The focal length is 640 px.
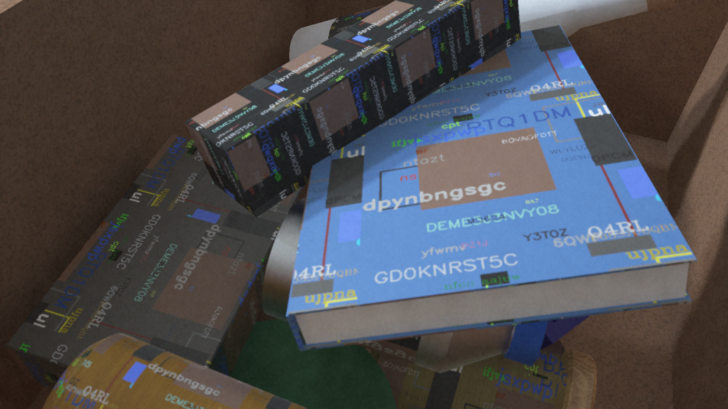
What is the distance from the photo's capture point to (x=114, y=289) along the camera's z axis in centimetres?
33.8

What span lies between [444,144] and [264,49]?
1.056 ft

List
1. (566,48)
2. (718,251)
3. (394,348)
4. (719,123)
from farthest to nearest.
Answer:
1. (719,123)
2. (718,251)
3. (566,48)
4. (394,348)

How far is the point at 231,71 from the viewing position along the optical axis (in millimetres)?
519

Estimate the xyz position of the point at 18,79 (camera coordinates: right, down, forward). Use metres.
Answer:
(-0.165, -0.059, 0.303)

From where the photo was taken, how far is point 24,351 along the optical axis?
312 mm

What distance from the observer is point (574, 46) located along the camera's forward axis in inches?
22.74

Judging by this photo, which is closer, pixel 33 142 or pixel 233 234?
pixel 33 142

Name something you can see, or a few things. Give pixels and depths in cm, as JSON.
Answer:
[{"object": "book", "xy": [485, 212], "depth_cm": 25.0}, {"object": "box", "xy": [159, 273], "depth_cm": 34.7}]

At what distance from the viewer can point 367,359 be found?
13.39 inches

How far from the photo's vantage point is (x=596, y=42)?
56.8 centimetres

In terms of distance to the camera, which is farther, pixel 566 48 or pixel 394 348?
pixel 566 48

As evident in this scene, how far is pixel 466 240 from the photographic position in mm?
239

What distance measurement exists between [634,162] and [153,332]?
240 millimetres

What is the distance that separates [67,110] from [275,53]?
0.282m

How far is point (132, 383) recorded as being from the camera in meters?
0.232

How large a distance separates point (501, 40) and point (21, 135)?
257 mm

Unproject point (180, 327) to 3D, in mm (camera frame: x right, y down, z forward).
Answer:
(-94, 63, 325)
